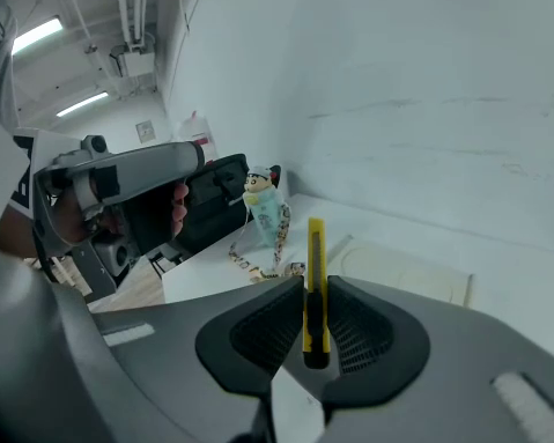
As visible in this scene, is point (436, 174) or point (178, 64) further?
point (178, 64)

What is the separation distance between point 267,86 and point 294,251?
0.624m

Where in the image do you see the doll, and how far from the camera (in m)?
(264, 202), 0.425 m

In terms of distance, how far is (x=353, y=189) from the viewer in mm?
501

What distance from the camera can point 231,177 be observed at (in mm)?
598

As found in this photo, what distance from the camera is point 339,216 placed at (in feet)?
1.699

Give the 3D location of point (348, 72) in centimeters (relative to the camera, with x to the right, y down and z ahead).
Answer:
(16.4, -36.8, 30.7)

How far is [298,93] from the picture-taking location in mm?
469

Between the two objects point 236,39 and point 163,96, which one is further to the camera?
point 163,96

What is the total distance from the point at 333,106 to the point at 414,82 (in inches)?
9.06

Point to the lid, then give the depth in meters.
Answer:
(406, 268), 0.224 meters

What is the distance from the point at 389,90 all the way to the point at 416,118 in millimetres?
90

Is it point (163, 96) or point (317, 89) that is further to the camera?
point (163, 96)

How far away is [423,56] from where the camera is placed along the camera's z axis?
0.527ft

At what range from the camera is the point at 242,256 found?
510 millimetres

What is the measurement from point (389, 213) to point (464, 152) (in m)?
0.262

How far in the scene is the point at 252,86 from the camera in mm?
641

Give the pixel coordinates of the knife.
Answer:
(316, 275)

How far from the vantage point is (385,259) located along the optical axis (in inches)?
10.03

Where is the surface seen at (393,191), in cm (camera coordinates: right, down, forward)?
(30.8, -7.2, 38.9)
